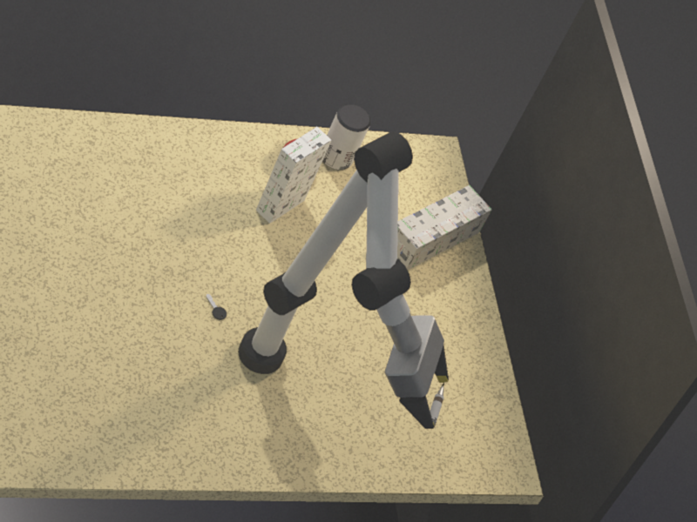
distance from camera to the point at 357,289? Roughly 3.34 m.
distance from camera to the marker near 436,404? Roughly 3.52 m.
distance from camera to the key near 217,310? Roughly 3.88 m.
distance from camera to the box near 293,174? Roughly 3.93 m.
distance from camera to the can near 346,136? Roughly 4.08 m.
